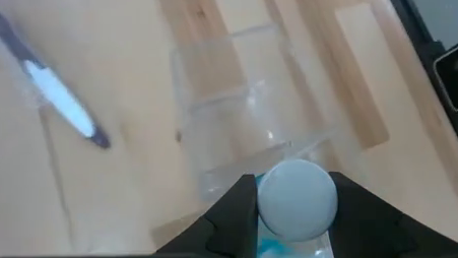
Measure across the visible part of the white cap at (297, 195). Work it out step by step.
Physical size: about 2.1 cm
Endpoints: (297, 159), (297, 240)
Apparent size = 240 - 159 = 81 px
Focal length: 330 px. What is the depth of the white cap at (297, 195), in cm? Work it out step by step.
Distance = focal length * physical size / apparent size = 330 * 2.1 / 81 = 8.6 cm
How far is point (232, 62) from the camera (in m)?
0.235
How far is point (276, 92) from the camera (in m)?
0.235
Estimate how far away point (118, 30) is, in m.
0.226
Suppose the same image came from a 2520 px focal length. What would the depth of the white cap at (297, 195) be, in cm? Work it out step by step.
Distance = focal length * physical size / apparent size = 2520 * 2.1 / 81 = 65.3 cm
